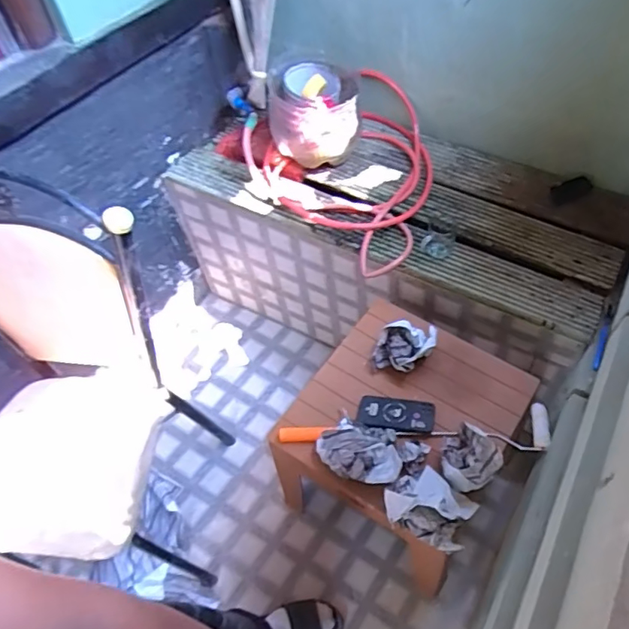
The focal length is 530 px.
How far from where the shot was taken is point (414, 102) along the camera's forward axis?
5.068 ft

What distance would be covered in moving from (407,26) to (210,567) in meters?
1.533

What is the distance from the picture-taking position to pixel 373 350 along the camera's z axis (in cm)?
125.9

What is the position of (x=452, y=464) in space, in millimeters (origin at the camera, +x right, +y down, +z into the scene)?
(275, 297, 995)

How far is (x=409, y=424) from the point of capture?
114.3cm

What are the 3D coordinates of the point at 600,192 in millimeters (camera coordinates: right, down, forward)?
(767, -324, 1317)

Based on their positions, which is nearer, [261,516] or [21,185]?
[21,185]

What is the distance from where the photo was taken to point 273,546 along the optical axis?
1.484 metres

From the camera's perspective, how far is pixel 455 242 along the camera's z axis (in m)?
1.338

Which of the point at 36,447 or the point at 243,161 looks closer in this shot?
the point at 36,447

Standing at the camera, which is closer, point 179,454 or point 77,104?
point 77,104

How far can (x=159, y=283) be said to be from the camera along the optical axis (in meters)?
1.738

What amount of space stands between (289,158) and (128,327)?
0.698m

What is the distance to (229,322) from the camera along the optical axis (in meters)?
1.958

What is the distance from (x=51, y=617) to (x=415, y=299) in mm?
1136

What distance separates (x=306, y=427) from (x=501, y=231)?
0.730 meters

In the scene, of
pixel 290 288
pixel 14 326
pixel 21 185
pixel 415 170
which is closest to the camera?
pixel 21 185

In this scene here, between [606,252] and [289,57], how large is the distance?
1.000 metres

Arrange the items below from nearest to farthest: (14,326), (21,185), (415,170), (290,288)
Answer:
(21,185) → (14,326) → (415,170) → (290,288)

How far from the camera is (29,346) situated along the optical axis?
3.836 feet

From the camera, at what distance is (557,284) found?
49.22 inches

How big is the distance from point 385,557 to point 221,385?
758 millimetres

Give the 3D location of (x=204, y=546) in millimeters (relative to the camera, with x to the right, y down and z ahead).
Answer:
(-287, 645, 1497)
